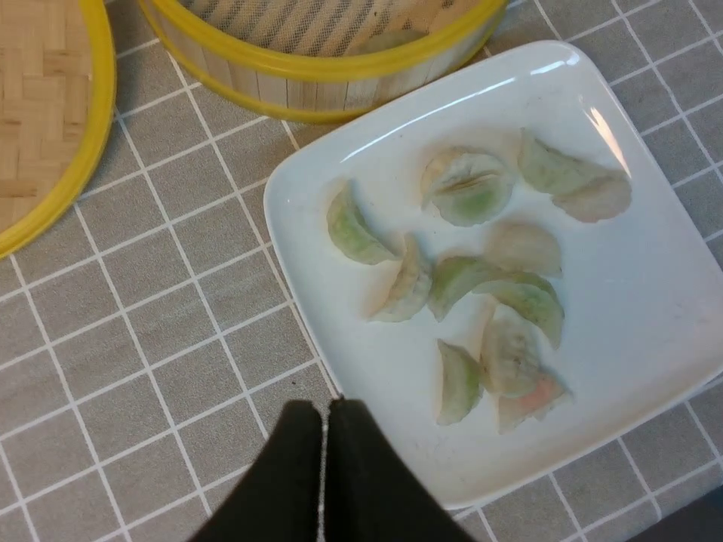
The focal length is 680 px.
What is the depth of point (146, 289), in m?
0.42
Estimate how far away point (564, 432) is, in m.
0.40
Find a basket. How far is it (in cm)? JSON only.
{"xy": [298, 72], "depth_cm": 37.7}
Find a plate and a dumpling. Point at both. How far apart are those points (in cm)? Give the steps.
Plate: pixel (654, 318), depth ≈ 41.3 cm
Dumpling: pixel (358, 244), depth ≈ 40.2 cm
Offset across the image ≈ 18.5 cm
Depth offset = 41.3 − 40.2 = 1.1 cm
Distance = √(offset across the image² + depth offset²) = √(18.5² + 1.1²) = 18.5 cm
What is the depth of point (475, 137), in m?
0.43
